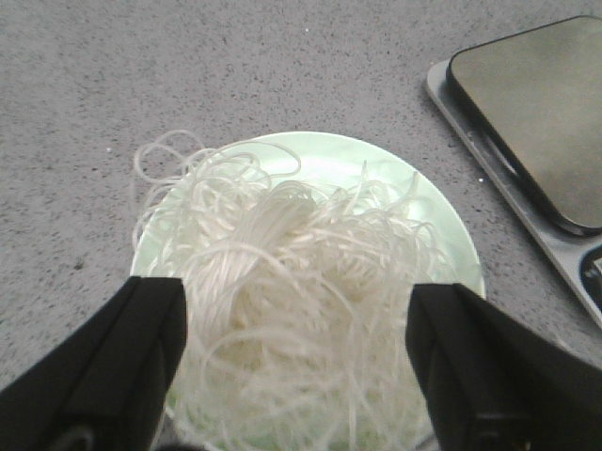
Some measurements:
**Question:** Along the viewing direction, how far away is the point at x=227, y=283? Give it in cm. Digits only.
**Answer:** 18.8

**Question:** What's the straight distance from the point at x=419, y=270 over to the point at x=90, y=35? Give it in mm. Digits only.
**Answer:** 298

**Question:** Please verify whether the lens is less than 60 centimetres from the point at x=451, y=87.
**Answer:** Yep

